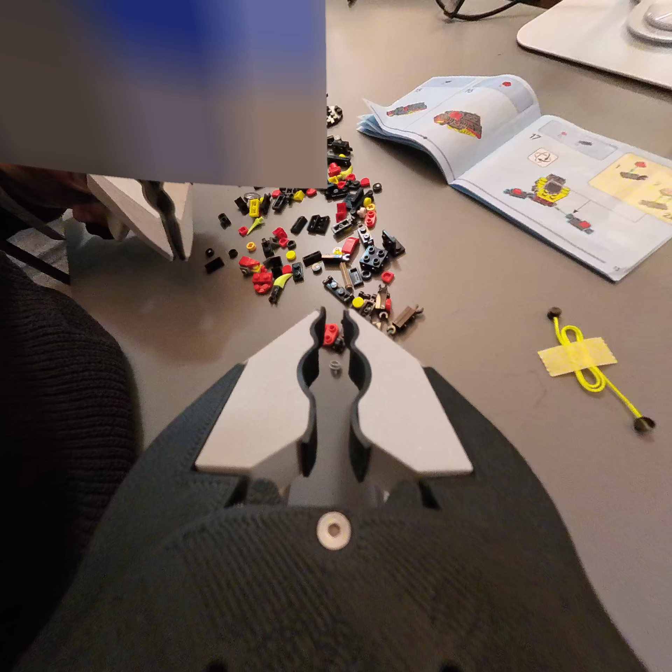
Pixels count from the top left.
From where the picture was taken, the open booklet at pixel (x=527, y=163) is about 0.219 metres away.
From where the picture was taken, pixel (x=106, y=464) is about 0.180 metres away.
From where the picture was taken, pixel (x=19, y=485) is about 0.146 metres away.
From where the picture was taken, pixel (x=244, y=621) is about 0.040 metres away.
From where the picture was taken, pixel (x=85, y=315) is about 0.240 metres away.
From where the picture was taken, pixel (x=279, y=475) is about 0.068 metres away.
